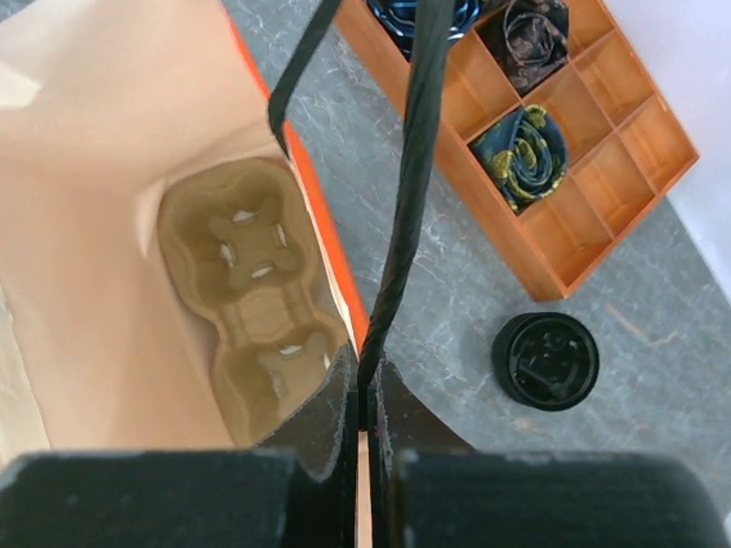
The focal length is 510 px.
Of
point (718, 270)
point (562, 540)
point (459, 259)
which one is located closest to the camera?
point (562, 540)

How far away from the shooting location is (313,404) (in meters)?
0.097

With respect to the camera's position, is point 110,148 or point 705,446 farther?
point 705,446

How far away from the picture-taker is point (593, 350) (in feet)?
1.500

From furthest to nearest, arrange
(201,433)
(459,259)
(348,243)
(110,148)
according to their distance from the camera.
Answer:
(459,259), (348,243), (201,433), (110,148)

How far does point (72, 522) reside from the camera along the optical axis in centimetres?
3.1

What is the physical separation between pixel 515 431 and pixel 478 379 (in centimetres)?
6.5

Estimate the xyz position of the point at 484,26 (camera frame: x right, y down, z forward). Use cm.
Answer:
(11.3, -23.5, 48.0)

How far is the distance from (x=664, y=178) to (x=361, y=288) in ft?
1.222

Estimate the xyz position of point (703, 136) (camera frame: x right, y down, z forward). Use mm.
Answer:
(374, -153, 551)

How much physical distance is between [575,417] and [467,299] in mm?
174

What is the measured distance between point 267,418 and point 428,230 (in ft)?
0.763

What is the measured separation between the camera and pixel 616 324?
1.806 feet

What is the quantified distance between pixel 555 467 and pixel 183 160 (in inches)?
14.47

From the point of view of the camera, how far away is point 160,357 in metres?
0.364

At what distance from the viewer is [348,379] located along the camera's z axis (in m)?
0.111

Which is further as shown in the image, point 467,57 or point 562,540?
point 467,57

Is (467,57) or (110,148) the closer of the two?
(110,148)

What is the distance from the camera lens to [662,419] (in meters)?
0.556

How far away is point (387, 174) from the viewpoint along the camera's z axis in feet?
1.566

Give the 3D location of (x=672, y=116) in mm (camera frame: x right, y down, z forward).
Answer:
(344, -176, 559)

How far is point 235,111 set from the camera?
0.333 m

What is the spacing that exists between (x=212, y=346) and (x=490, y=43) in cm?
37.1
